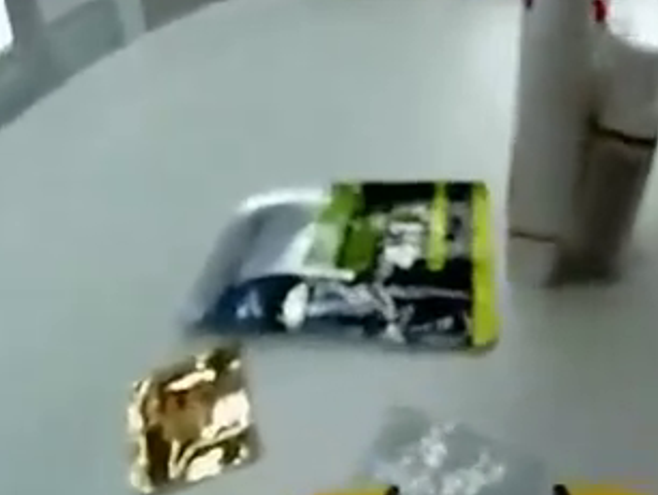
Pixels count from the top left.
i need the depth for the green-and-silver pouch at <366, 263>
I need it in inches.
Answer:
approx. 9.1 in
What's the range from the camera to the spot at pixel <540, 493>? I need it in inches.
Answer:
approx. 5.1 in
Can you tell me whether the spot at pixel <366, 244> or the spot at pixel <205, 433> is closer to the camera?
Answer:
the spot at pixel <205, 433>
What's the depth to the gold packet at <188, 420>? I need it in inches.
Answer:
approx. 7.4 in
Can you tell how far the spot at pixel <213, 74> is from the camera? I need it in inches.
Answer:
approx. 21.8 in
Give me the direct distance from the green-and-silver pouch at <366, 263> to the gold packet at <188, 420>. I need it in inches.
Answer:
approx. 4.6 in
